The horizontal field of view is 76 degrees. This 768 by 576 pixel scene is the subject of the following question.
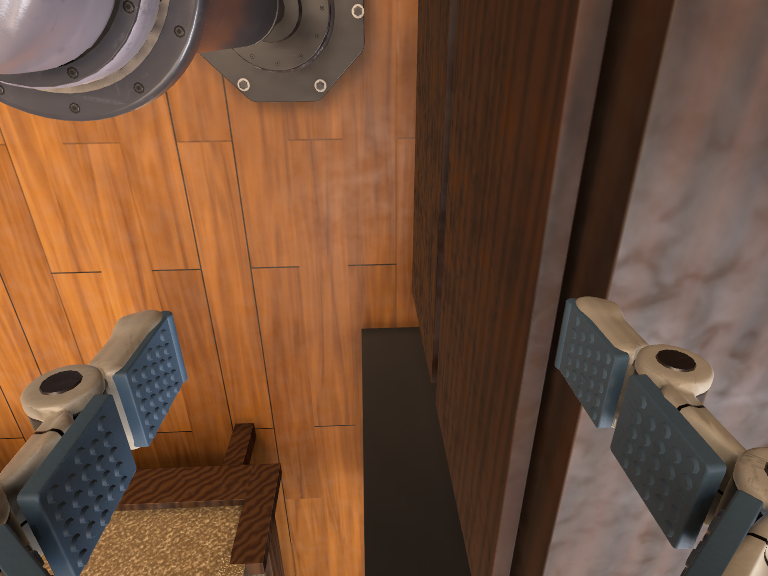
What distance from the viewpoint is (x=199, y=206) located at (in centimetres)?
123.3

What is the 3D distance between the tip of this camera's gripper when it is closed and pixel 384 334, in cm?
125.8

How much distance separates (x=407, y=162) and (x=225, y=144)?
43.6cm

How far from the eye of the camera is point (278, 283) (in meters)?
1.342

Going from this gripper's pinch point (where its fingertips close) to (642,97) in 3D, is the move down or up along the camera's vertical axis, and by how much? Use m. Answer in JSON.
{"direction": "up", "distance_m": 0.113}

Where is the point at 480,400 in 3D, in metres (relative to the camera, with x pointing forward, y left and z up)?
(0.534, -0.105, -0.122)

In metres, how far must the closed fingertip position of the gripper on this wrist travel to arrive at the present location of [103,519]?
0.074

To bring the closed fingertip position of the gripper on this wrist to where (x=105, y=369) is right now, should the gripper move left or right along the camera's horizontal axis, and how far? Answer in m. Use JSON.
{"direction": "left", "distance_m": 0.057}

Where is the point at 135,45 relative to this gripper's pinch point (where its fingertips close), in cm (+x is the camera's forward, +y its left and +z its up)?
(11.8, 12.7, 14.0)

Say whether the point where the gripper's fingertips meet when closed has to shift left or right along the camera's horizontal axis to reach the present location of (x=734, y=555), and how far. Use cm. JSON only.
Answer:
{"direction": "right", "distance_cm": 5.2}

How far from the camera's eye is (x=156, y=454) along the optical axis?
63.30 inches

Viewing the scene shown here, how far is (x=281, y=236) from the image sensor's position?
128.0cm

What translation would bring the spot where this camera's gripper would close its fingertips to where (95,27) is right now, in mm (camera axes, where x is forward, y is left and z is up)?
(89, 131, 135)

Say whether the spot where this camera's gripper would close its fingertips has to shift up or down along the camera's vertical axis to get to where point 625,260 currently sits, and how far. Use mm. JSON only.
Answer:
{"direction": "up", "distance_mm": 30}

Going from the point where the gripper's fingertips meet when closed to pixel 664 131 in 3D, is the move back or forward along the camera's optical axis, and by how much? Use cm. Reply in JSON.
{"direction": "forward", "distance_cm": 11.7}

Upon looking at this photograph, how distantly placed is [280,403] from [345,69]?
3.231ft

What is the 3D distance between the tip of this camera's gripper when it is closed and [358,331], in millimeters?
1293

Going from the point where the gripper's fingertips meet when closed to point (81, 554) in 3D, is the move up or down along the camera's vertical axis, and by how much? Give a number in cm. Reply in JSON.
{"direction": "down", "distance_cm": 3.5}

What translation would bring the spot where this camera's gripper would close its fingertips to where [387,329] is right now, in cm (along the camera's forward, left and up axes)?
(127.6, -1.3, -10.5)

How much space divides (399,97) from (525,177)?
0.851 metres
